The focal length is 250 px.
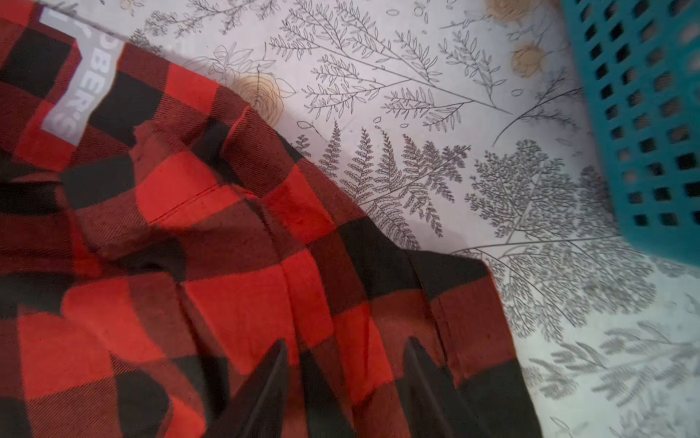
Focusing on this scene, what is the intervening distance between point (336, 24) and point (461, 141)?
0.108 m

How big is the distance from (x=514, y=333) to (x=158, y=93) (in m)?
0.257

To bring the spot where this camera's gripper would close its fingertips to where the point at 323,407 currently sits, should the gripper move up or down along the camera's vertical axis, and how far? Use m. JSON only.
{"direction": "down", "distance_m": 0.030}

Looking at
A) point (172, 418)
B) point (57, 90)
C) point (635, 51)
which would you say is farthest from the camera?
point (57, 90)

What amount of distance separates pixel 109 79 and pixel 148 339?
16.8cm

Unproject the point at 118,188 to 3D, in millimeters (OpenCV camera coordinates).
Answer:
(-117, -12, 126)

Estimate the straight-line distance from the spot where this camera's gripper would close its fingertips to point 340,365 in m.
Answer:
0.028

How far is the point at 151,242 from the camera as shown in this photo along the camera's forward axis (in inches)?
5.06

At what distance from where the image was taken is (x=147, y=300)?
9.8 centimetres

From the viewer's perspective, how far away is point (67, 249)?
0.413 ft

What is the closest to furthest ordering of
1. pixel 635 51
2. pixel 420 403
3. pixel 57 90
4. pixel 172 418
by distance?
1. pixel 420 403
2. pixel 635 51
3. pixel 172 418
4. pixel 57 90

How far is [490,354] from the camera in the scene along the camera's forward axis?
0.120 m

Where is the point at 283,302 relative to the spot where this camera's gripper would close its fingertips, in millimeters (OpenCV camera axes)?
(-28, -12, 19)

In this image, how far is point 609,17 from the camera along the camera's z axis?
123mm

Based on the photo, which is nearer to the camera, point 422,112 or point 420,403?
point 420,403

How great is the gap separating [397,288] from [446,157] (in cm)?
8.0

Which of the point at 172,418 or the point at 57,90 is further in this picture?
the point at 57,90

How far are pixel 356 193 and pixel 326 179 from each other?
26mm

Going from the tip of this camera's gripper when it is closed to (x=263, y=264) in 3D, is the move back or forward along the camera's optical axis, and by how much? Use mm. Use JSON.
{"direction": "forward", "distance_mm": 26}

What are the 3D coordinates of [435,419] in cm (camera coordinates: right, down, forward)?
(2.3, 5.0, 6.3)

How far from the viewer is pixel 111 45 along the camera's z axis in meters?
0.164

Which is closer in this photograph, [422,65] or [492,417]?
[492,417]

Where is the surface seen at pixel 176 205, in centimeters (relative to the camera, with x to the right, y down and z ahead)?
(-8.5, -0.4, 12.4)

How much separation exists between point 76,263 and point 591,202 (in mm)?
281

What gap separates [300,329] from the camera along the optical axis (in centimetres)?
11.5

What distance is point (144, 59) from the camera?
0.160m

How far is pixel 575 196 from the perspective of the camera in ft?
0.474
